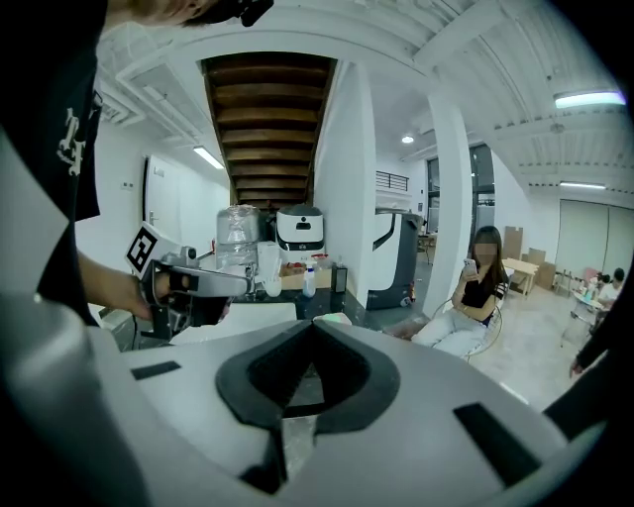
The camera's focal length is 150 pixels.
Seen from the camera, the surface at column 425, row 295 lies at a depth of 1.75 meters.
Along the camera's viewing axis, the surface at column 282, row 159 is 1.86 meters out.
Looking at the surface at column 310, row 161 and the surface at column 405, row 259, what sits nearer the lens is the surface at column 405, row 259.
In this image, the depth of the surface at column 190, row 212 is roughly 2.69 meters.
The distance from the camera to the surface at column 330, row 266 is 1.50 meters.
